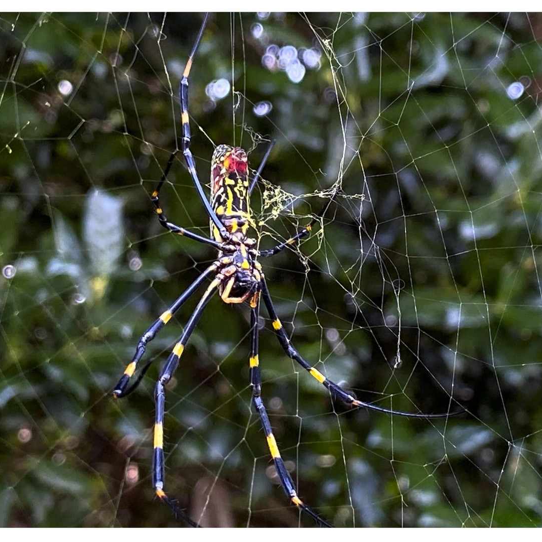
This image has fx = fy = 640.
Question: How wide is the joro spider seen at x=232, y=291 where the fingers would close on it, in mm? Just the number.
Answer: 51

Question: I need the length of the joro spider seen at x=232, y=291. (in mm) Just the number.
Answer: 80

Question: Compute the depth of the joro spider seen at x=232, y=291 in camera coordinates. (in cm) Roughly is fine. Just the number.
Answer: 10

